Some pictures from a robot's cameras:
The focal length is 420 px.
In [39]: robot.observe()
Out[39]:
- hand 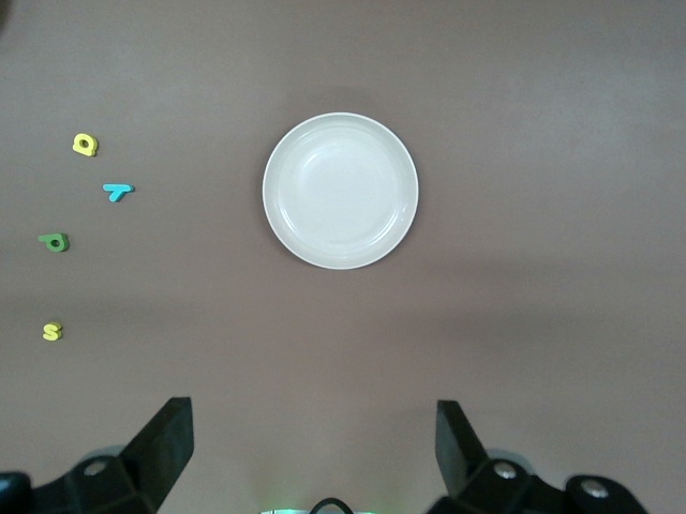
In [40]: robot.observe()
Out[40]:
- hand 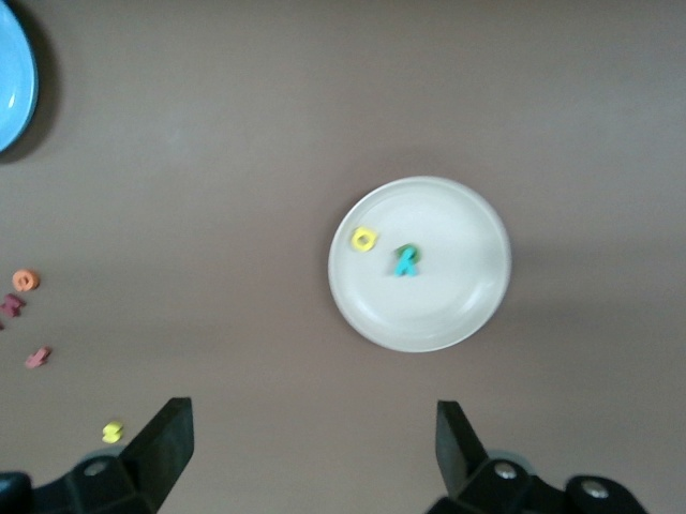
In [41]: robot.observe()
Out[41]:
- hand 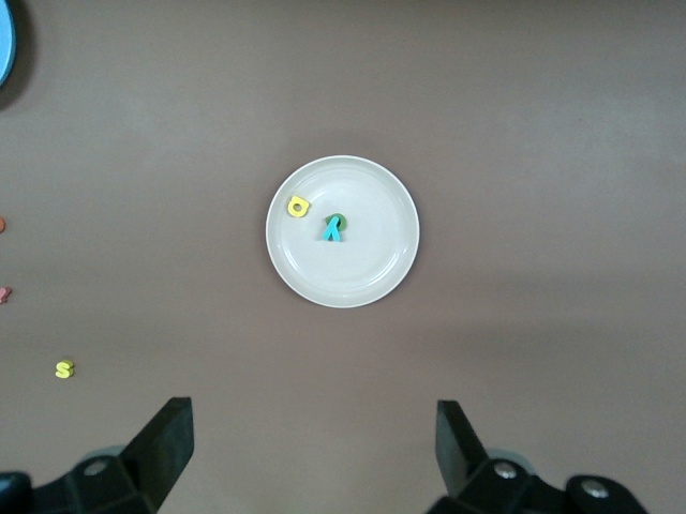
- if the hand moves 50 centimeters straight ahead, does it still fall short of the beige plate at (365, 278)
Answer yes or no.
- no
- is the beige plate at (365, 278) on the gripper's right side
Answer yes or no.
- yes
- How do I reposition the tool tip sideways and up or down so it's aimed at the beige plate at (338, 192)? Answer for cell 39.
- 0.6 centimeters to the right and 10.2 centimeters up, roughly.
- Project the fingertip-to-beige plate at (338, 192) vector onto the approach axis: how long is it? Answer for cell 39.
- Looks like 39.7 centimeters.
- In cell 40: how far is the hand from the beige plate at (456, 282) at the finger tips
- About 34.8 centimeters straight-line.
